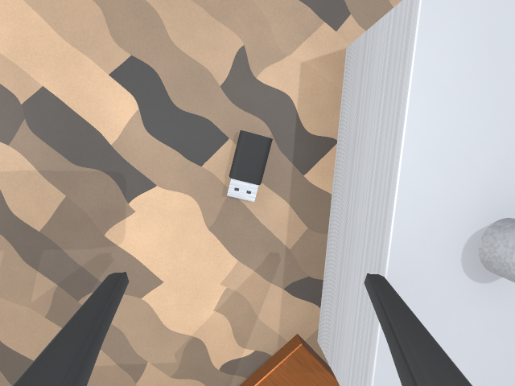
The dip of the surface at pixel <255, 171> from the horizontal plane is 2 deg.
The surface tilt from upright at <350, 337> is 0 deg.
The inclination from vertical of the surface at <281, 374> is 90 deg.
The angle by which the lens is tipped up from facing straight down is 10 deg.
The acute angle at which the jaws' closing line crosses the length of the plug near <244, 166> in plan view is 76 deg.
